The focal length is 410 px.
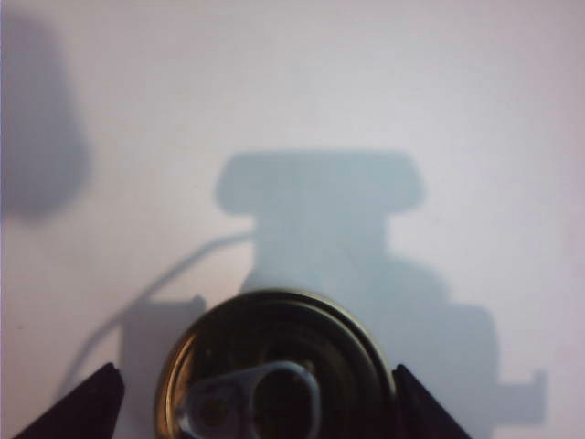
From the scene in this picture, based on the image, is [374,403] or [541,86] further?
[541,86]

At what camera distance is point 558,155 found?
0.569ft

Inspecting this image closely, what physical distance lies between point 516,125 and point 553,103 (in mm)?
18

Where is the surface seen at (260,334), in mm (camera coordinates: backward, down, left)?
(-108, 30, 10)

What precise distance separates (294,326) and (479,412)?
0.102 meters

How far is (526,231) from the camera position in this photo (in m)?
0.170

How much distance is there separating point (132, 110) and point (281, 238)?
0.087m

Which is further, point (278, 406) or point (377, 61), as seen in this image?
point (377, 61)

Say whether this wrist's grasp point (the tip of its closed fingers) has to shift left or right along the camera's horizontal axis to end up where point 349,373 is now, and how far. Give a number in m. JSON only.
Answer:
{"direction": "right", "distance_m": 0.022}

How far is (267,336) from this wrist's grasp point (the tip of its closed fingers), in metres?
0.014

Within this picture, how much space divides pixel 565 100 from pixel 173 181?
17.0cm

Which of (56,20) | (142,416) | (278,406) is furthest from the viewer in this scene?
(56,20)

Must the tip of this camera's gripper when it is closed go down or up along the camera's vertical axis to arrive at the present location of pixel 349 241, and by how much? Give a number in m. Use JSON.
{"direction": "up", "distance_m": 0.027}

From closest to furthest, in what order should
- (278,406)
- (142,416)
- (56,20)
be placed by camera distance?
(278,406) < (142,416) < (56,20)

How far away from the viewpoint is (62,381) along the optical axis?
0.561 feet

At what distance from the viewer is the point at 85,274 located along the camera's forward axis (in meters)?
0.176

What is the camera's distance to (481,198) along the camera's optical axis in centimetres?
17.3

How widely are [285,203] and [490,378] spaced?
10.7cm

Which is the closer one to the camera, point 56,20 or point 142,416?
point 142,416

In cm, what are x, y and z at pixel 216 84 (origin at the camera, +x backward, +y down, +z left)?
(-18.3, -5.9, 3.6)

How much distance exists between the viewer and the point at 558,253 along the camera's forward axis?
16.9 centimetres

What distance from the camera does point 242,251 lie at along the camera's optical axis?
17.4cm

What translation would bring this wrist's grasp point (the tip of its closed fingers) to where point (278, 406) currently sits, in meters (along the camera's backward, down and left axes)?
(-0.004, 0.008, -0.004)

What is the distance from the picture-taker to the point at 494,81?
7.01 inches

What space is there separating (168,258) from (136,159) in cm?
4.5

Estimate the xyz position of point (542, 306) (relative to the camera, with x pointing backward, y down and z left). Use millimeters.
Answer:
(-167, 35, -98)

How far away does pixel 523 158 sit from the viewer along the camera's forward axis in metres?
0.174
